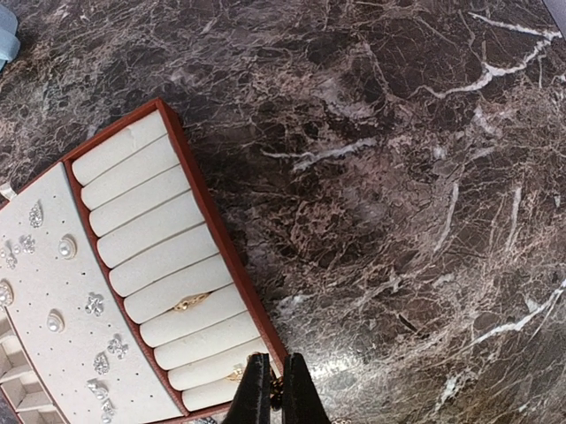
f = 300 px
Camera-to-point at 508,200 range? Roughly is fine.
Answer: The camera sees the point at 508,200 at a depth of 15 cm.
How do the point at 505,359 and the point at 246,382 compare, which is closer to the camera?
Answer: For the point at 505,359 versus the point at 246,382, closer to the camera is the point at 246,382.
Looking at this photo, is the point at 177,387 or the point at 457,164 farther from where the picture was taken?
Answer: Checking the point at 177,387 against the point at 457,164, the farther from the camera turns out to be the point at 457,164.
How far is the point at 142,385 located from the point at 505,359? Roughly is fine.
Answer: The 3D distance between the point at 142,385 and the point at 505,359 comes to 23 cm.
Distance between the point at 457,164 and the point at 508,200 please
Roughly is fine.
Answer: Going straight from the point at 457,164 to the point at 508,200 covers 5 cm.
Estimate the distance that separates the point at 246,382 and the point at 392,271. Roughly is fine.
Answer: Straight-line distance, the point at 246,382 to the point at 392,271: 11 cm.
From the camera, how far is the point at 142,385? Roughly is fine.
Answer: The image puts the point at 142,385 at a depth of 13 cm.
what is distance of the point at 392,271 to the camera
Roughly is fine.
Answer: The camera depth at the point at 392,271 is 15 cm.
